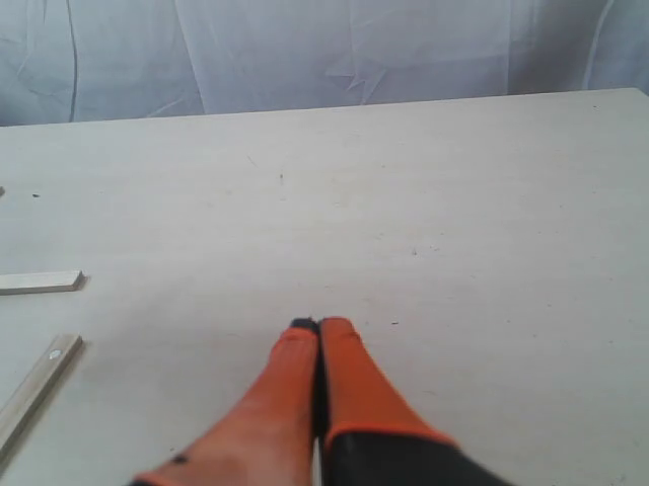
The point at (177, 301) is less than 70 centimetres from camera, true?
yes
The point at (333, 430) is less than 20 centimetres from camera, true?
yes
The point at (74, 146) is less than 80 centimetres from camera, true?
yes
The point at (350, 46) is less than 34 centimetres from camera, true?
no
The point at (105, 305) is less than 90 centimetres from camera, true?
yes
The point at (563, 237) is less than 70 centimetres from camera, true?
yes
